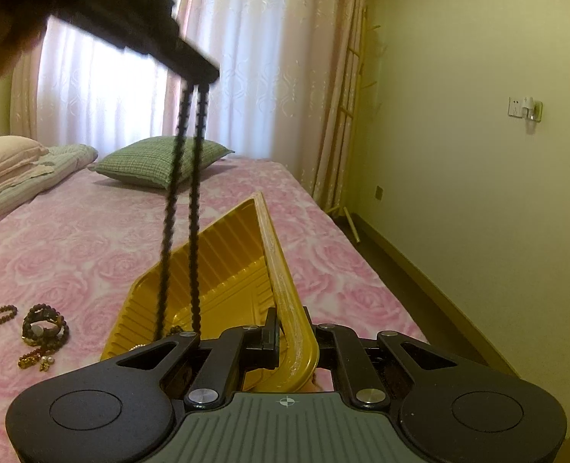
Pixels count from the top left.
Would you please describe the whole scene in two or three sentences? A black gripper at the bottom of the view faces a yellow, open container on a bed with a pink patterned cover. Small jewellery-like items lie on the left, and dark chain-like strands hang from a blurry black object above. A green cushion, curtains at a bright window and a plain pale wall are in the background.
How far off is the pink bed near (77, 240) from whoever took this picture? Approximately 485mm.
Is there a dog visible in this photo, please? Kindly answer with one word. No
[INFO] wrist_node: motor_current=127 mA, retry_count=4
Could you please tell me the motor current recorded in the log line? It was 127 mA.
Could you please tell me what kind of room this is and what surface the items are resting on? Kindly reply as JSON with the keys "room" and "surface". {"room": "bedroom", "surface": "pink patterned bedspread"}
